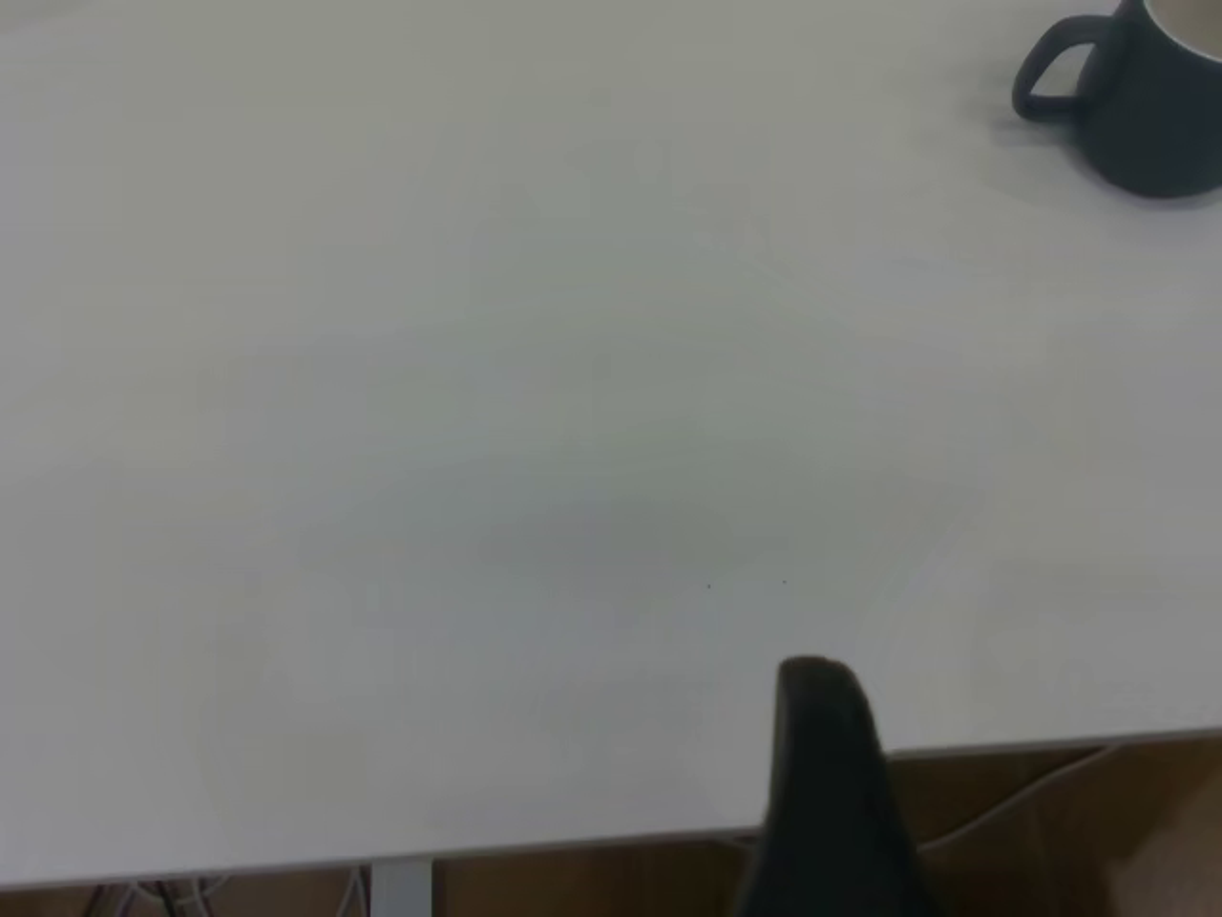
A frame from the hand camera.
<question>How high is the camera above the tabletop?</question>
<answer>468 mm</answer>
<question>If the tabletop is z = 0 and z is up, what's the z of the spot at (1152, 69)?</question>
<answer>71 mm</answer>
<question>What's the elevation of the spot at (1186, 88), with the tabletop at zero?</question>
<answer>72 mm</answer>
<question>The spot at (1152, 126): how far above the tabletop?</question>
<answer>43 mm</answer>
